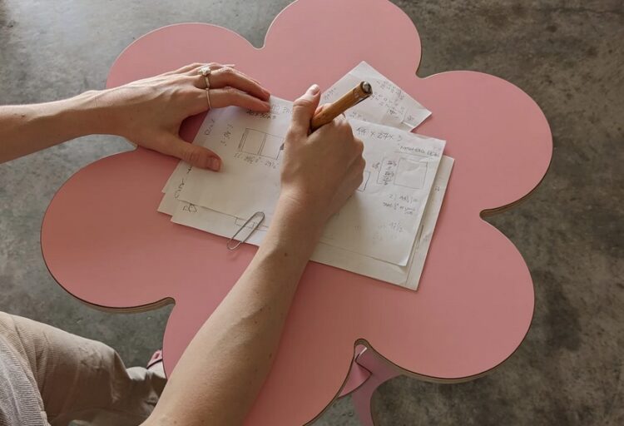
Tell me if the handwritten note at x=363, y=220 is nearer to the camera than 44 centimeters. Answer yes or no.
=> No.
How far from the camera would you say the point at x=326, y=93 is? Answer in a sentence.
=> It's about 87.6 centimeters away.
Please tell me the depth of the point at x=334, y=243 as seen from the camera. Tell me briefly.
=> 79.3 centimeters from the camera.
Say whether the point at x=56, y=112 is located less than 100 centimeters from the camera that shot this. Answer yes or no.
=> Yes.
depth from camera for the point at x=353, y=171
Tell me briefly.
=> Approximately 80.3 centimeters.
For the log: distance between the point at x=326, y=93 and the handwritten note at x=363, y=220? Tell me briefly.
=> 16.3 centimeters or so.
